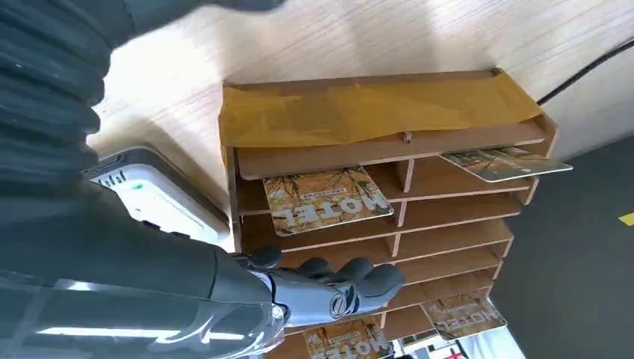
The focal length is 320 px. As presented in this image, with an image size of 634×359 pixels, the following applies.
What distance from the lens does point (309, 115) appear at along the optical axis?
0.581ft

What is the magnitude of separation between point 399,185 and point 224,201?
155 mm

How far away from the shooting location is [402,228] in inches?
7.71

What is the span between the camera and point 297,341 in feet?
0.732

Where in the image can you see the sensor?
(157, 196)

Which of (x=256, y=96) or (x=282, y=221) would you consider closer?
(x=282, y=221)

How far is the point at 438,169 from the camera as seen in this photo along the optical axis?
0.197 m

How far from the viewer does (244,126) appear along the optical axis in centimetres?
16.6

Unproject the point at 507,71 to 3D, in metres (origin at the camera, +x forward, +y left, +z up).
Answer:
(0.232, -0.137, 0.080)

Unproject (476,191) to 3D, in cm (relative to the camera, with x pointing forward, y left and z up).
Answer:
(19.1, -9.4, -0.6)

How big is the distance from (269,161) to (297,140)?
0.019m

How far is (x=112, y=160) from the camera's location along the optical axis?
201 millimetres

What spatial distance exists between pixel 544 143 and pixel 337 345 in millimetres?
179

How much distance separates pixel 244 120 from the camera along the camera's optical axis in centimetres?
16.9

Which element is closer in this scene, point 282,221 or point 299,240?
point 282,221

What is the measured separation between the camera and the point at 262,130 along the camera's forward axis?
165 mm

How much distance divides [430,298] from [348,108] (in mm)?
157
